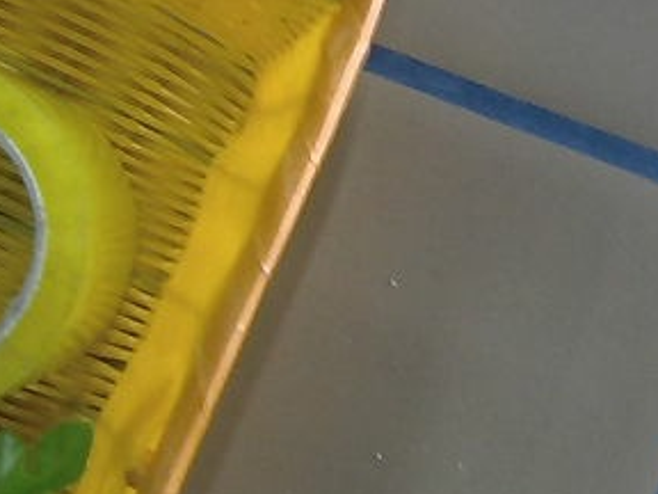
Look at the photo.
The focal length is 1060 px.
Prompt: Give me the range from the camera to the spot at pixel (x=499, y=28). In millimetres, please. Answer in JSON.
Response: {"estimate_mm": 355}

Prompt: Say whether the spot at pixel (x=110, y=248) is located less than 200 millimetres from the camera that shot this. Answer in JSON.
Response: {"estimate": false}

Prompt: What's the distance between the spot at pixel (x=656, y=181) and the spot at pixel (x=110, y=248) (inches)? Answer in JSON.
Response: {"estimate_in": 7.0}

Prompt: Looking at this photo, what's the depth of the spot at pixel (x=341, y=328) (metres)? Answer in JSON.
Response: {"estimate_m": 0.360}

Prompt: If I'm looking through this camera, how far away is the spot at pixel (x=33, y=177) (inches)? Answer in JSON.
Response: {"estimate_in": 12.6}

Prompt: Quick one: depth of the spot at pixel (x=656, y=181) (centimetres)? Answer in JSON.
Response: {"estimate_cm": 34.7}

